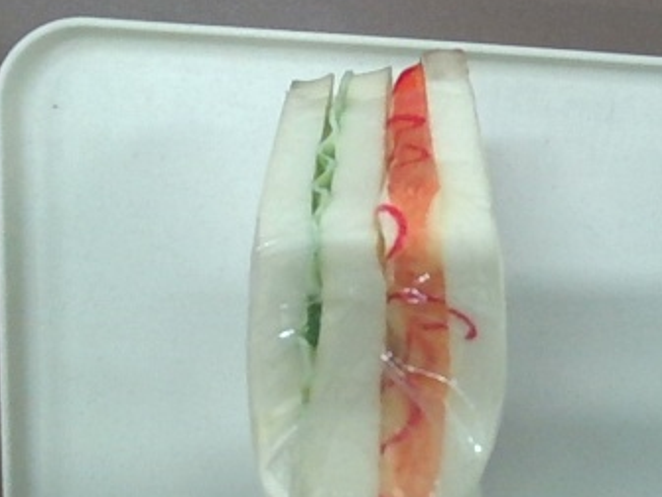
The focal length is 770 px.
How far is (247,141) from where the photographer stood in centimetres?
30.3

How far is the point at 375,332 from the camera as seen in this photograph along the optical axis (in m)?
0.142

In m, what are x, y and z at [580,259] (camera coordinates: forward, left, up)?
(0.300, -0.101, -0.004)

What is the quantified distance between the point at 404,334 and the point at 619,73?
0.199 metres

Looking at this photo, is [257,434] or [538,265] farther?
[538,265]

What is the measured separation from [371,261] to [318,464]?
4.3 cm

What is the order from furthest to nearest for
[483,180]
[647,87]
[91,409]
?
[91,409], [647,87], [483,180]

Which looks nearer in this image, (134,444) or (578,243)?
(578,243)

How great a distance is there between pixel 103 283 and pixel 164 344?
33 mm

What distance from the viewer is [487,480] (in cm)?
31.2

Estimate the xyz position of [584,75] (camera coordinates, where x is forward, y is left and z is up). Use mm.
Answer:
(292, -100, 68)

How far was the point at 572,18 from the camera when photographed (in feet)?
0.955

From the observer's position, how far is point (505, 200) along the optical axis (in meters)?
0.300

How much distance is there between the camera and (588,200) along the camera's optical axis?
0.976 feet

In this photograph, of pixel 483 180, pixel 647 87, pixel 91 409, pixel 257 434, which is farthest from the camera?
pixel 91 409

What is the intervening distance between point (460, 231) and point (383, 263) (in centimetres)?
1.7

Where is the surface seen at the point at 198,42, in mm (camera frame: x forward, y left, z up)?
(300, 49, 78)

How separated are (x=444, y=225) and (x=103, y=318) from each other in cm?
19.7

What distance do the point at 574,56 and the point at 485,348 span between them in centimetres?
18.5

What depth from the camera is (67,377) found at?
318mm

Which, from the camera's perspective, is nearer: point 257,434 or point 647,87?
point 257,434

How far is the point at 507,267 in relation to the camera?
0.302 m

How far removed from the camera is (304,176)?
0.577 feet
